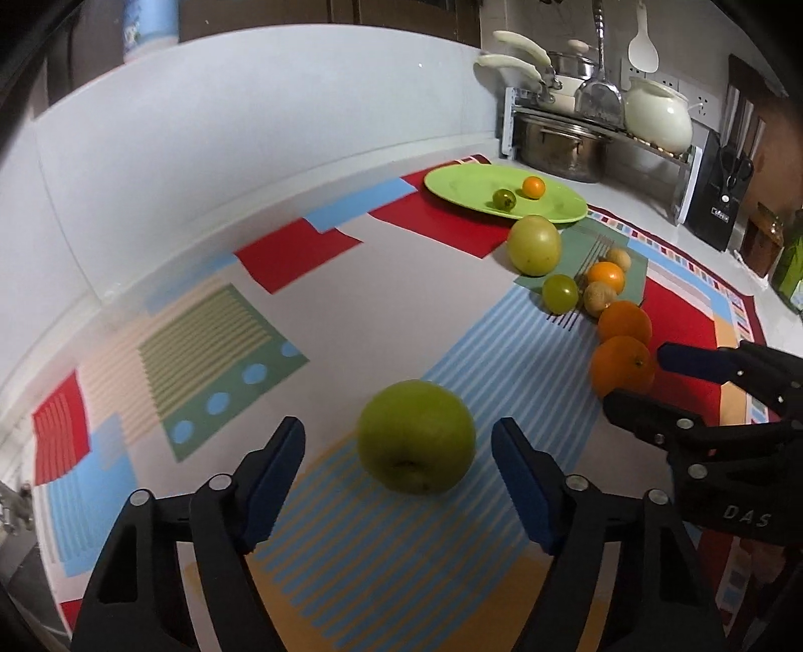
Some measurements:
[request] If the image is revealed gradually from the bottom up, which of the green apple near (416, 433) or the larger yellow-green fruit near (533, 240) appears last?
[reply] the larger yellow-green fruit
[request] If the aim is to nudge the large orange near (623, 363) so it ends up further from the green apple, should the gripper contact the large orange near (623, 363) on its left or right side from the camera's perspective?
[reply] left
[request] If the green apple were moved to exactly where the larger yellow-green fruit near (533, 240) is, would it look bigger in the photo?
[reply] no
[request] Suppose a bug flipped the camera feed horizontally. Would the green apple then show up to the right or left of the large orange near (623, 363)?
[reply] right
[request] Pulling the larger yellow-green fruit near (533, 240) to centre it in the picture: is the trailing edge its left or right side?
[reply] right
